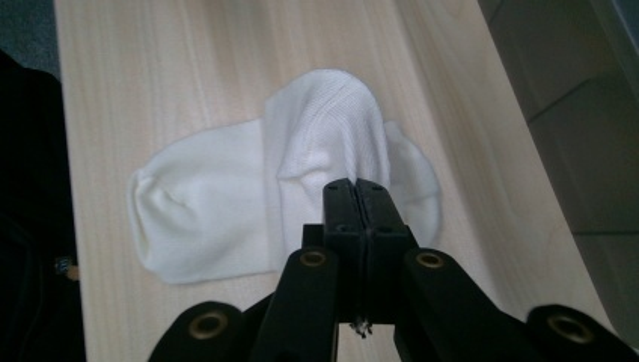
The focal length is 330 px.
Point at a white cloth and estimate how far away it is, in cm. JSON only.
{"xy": [225, 192], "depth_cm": 17.2}
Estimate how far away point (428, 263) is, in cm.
6.6
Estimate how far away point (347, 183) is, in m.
0.10
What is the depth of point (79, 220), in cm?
18.1
